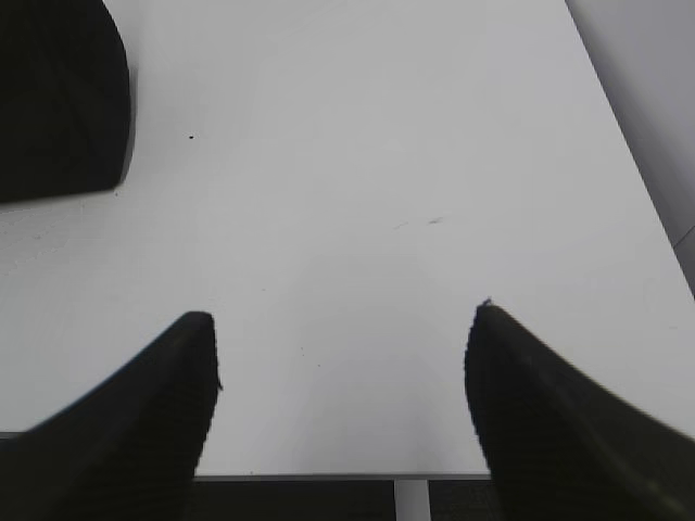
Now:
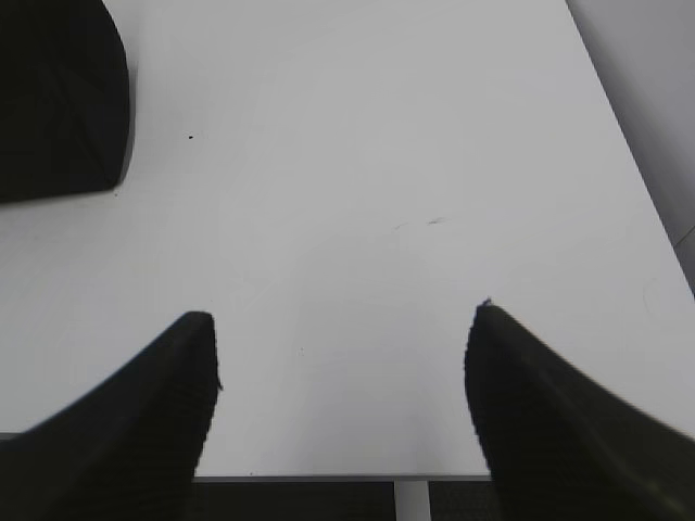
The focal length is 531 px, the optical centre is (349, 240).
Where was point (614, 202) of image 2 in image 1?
[613, 202]
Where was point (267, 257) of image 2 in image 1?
[268, 257]
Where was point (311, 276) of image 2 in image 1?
[311, 276]
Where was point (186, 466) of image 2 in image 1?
on the gripper
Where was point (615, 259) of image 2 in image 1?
[614, 260]
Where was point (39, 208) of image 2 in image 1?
[40, 208]
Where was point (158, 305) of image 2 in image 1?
[158, 305]
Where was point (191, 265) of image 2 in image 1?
[192, 265]
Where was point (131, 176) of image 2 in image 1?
[132, 176]
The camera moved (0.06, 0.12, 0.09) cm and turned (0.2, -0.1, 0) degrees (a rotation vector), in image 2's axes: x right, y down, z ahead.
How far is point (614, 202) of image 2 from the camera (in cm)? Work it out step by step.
Same point in image 1: (613, 202)
Lens distortion: small
Without the rotation = (613, 202) rotated by (-0.2, 0.1, 0) degrees = (614, 204)
Shift in y = 204 − 202 = 2 px, too small to triangulate
Depth ≈ 41.9 cm
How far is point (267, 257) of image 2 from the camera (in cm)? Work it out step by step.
Same point in image 1: (268, 257)
Lens distortion: small
Without the rotation = (268, 257) rotated by (-0.2, 0.1, 0) degrees = (269, 259)
Shift in x = 269 − 267 = 2 px, too small to triangulate
Depth ≈ 38.1 cm
